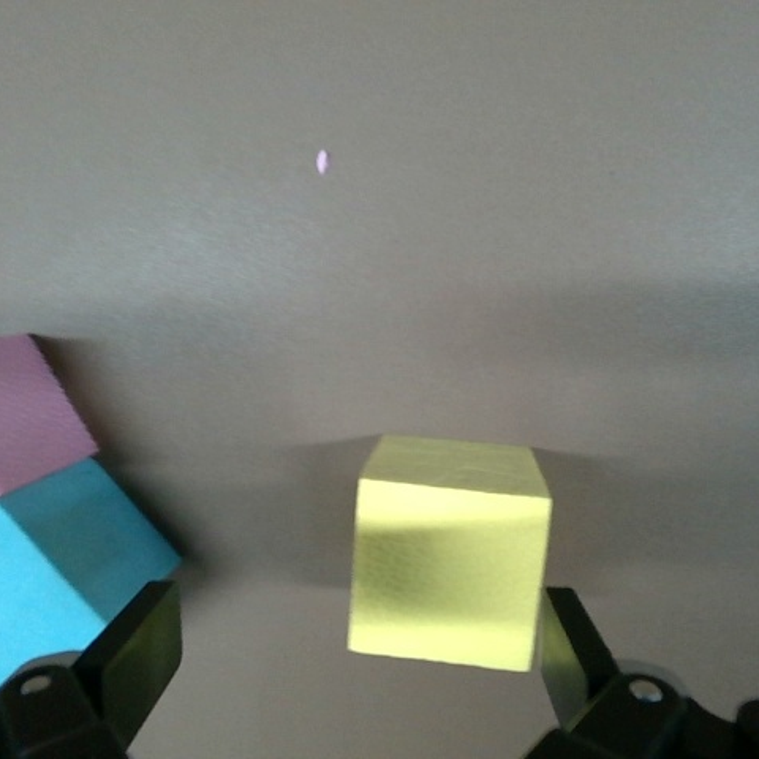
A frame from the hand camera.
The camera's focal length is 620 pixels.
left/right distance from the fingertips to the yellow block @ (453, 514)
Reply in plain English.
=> Compared with the fingertips, the yellow block @ (453, 514) sits off to the side by 27 mm right.
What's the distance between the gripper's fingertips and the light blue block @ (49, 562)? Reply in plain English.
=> The light blue block @ (49, 562) lies roughly 123 mm from the fingertips.
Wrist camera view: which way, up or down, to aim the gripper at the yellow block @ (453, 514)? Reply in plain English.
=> To point straight at the yellow block @ (453, 514), the robot's hand shifts in its camera picture up.
